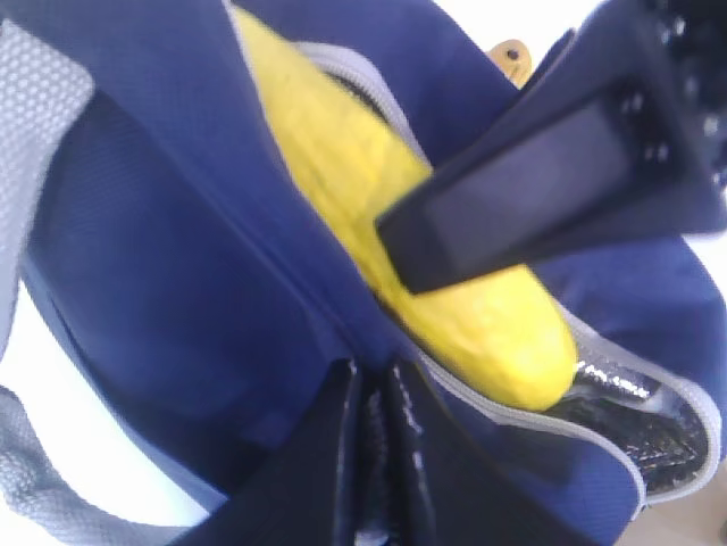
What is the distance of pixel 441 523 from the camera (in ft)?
0.227

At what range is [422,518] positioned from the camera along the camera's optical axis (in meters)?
0.073

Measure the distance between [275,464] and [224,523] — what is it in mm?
16

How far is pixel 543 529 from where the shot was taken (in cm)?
6.7

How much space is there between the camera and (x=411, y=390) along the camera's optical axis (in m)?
0.108

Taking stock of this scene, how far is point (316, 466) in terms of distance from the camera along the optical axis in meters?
0.084

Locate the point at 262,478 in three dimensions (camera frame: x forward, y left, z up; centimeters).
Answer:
(8.2, 1.5, -3.3)

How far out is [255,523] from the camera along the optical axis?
70mm

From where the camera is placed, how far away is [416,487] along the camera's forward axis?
8.1cm

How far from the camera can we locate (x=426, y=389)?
10.9 centimetres

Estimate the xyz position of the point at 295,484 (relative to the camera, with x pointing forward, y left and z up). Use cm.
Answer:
(7.9, 1.0, -3.2)

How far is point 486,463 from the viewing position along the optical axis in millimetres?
85

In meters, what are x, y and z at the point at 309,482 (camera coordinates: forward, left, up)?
(0.080, 0.008, -0.032)

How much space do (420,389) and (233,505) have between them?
1.84 inches
